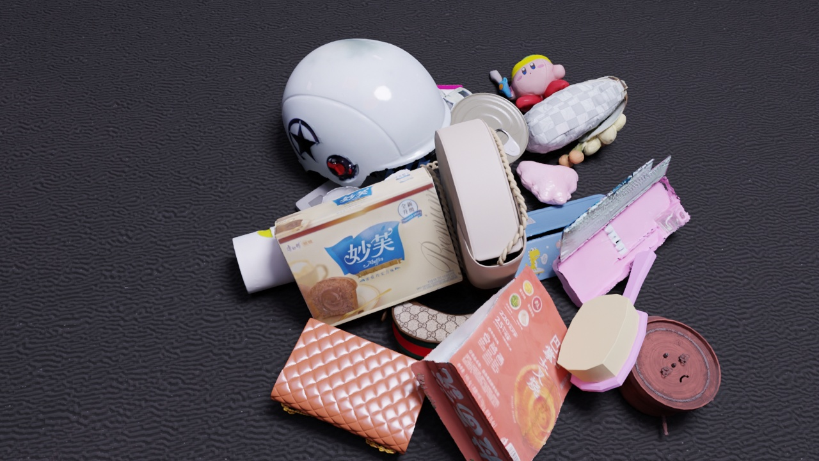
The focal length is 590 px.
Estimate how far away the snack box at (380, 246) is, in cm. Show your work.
Edge pixels: (293, 276), (445, 220)
True size: about 21.0 cm
Size in pixels = sqrt((445 - 293)^2 + (276 - 220)^2) = 162 px
Distance from the camera = focal length * true size / size in pixels = 590 * 21.0 / 162 = 76.5 cm
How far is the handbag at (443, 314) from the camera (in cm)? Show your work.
Edge pixels: (397, 350), (472, 285)
True size: about 13.6 cm
Size in pixels = sqrt((472 - 397)^2 + (350 - 285)^2) = 99 px
Distance from the camera = focal length * true size / size in pixels = 590 * 13.6 / 99 = 81.1 cm
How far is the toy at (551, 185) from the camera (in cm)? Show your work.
Edge pixels: (516, 170), (578, 179)
True size: about 10.0 cm
Size in pixels = sqrt((578 - 516)^2 + (179 - 170)^2) = 63 px
Distance from the camera = focal length * true size / size in pixels = 590 * 10.0 / 63 = 93.7 cm
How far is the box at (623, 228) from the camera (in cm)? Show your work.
Edge pixels: (560, 281), (673, 190)
True size: about 20.8 cm
Size in pixels = sqrt((673 - 560)^2 + (281 - 190)^2) = 145 px
Distance from the camera = focal length * true size / size in pixels = 590 * 20.8 / 145 = 84.6 cm
